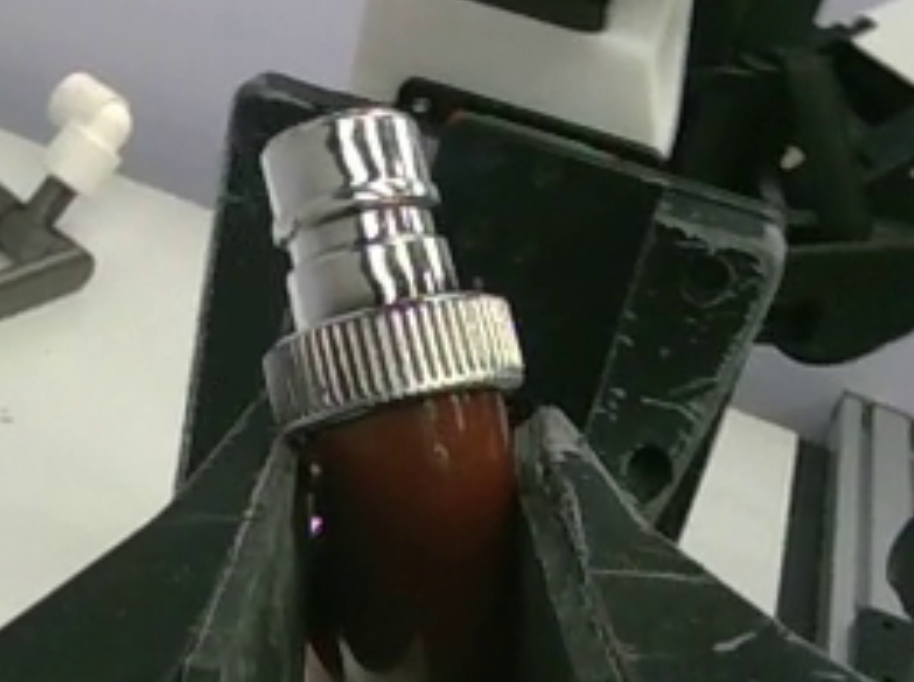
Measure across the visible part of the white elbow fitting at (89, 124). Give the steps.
Real size: about 6.5 cm
Edge pixels: (85, 194), (93, 79)
Size in pixels = sqrt((93 - 85)^2 + (194 - 79)^2) = 115 px
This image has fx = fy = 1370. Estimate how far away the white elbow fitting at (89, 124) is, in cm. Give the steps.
Depth = focal length * real size / size in pixels = 1370 * 6.5 / 115 = 77.4 cm
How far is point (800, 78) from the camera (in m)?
0.32
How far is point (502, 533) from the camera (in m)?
0.12
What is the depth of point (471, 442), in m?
0.12
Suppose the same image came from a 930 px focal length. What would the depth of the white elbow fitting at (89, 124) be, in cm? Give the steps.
Depth = focal length * real size / size in pixels = 930 * 6.5 / 115 = 52.6 cm
